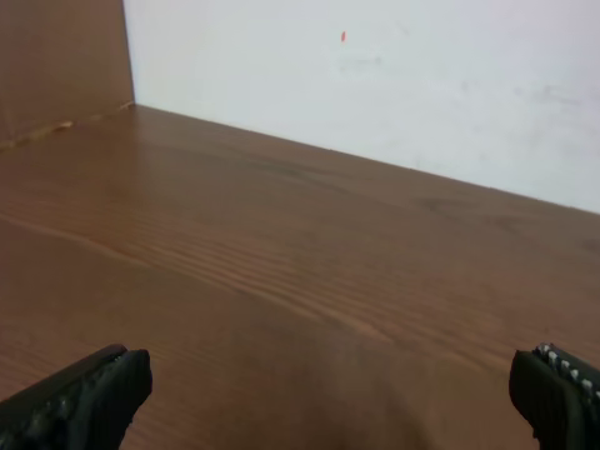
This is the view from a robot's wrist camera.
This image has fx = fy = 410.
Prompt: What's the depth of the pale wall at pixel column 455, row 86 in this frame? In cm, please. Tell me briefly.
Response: Close to 53.3 cm.

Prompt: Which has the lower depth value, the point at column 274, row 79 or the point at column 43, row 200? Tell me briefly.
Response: The point at column 43, row 200.

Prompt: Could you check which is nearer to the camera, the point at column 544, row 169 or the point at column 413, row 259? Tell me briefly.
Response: Closer: the point at column 413, row 259

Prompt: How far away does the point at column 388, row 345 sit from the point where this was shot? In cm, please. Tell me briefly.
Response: Roughly 31.5 cm from the viewpoint.

